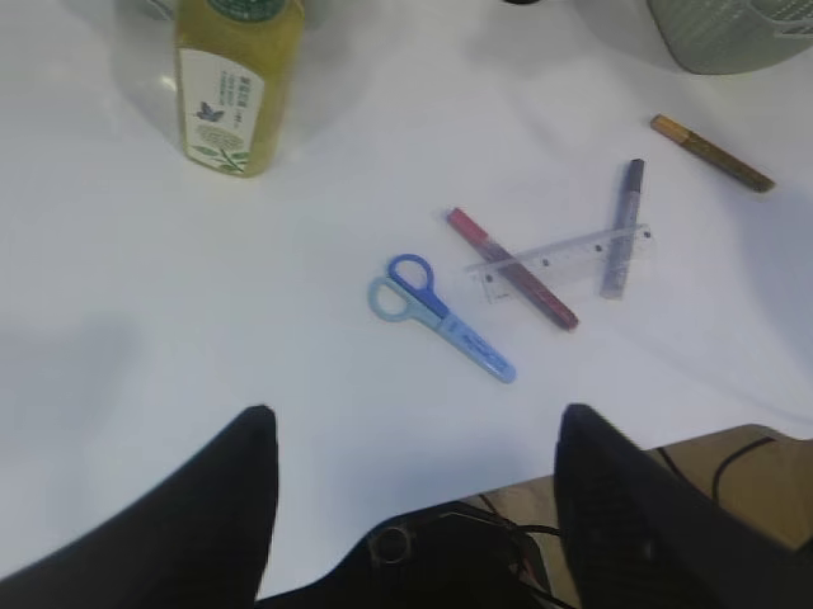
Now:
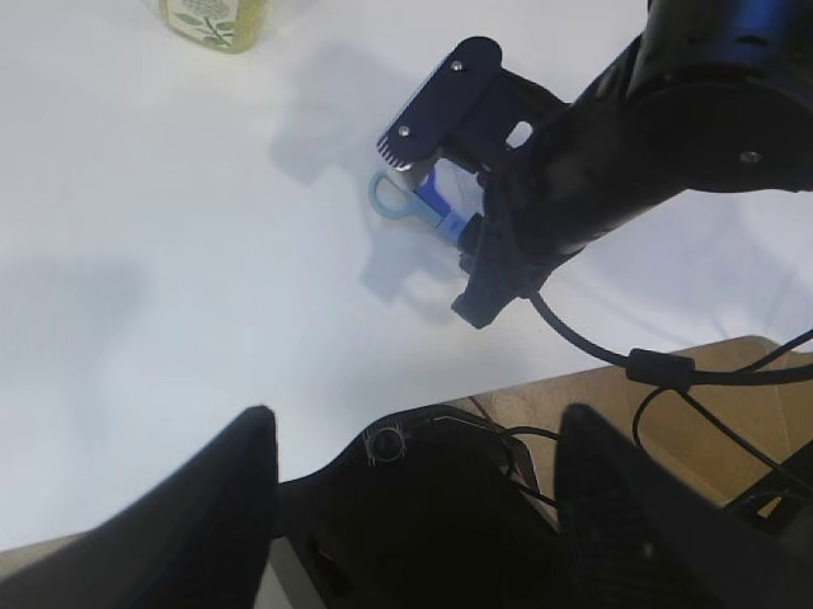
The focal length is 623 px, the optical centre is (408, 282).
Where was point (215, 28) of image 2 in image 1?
[230, 157]
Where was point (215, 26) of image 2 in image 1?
[230, 155]
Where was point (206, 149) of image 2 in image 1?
[219, 263]
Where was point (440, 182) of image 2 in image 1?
[438, 285]
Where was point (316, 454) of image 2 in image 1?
[322, 560]
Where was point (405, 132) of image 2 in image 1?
moved
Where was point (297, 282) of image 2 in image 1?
[303, 386]
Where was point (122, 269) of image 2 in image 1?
[137, 380]
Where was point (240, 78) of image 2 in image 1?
[251, 198]
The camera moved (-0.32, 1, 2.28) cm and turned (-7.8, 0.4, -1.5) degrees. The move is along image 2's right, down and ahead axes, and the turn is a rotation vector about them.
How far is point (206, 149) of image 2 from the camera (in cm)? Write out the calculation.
Match in image 1: (219, 263)
Lens distortion: small
With the camera's turn undone = (219, 263) rotated by (7.8, -0.4, 1.5) degrees = (213, 172)
Parallax in y = 172 − 149 = 23 px
Pixels from centre = 172 − 282 = -110 px
Depth = (focal length × move down − pixels from centre × move ahead) ÷ parallax = (623 × 1 − (-110) × 2.28) ÷ 23 = (623 − (-250.8)) ÷ 23 = 873.8 ÷ 23 = 38.0 cm
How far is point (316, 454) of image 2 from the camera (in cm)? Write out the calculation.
Match in image 1: (322, 560)
Lens distortion: small
With the camera's turn undone = (322, 560) rotated by (7.8, -0.4, 1.5) degrees = (316, 462)
Parallax in y = 462 − 454 = 8 px, too small to triangulate
Depth by eye ≈ 38.0 cm
